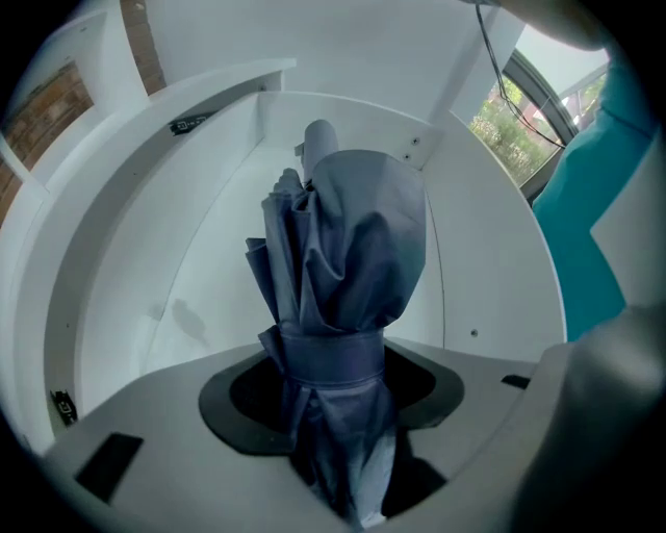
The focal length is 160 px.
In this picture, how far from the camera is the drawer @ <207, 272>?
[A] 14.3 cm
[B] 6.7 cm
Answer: A
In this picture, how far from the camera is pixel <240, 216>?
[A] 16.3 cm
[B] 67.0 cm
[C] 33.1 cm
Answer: A
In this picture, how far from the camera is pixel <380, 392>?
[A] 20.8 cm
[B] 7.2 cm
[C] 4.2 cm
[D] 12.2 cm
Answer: B
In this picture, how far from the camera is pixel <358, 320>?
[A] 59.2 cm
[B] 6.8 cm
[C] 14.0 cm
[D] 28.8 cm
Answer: B
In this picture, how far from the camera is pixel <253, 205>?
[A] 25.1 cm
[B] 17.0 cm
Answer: B
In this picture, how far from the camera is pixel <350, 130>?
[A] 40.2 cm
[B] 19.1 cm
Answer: B
